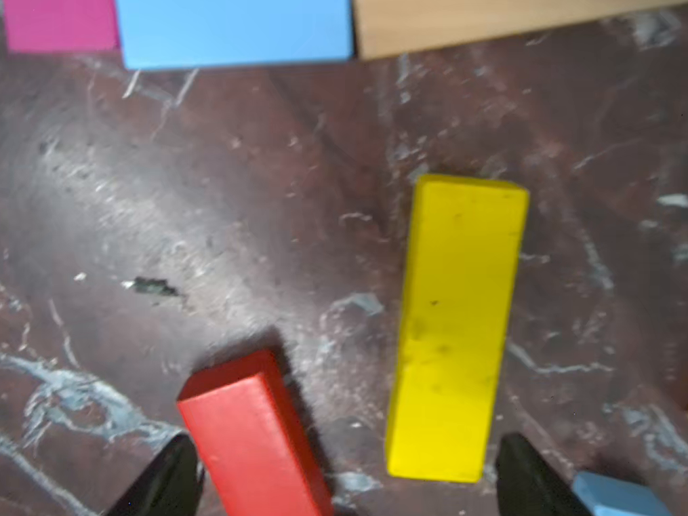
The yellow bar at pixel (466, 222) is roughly 32 millimeters across.
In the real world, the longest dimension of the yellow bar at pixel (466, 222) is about 91 millimeters.
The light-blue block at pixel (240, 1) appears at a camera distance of 119 millimeters.
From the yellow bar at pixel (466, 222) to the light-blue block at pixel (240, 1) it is 83 millimeters.
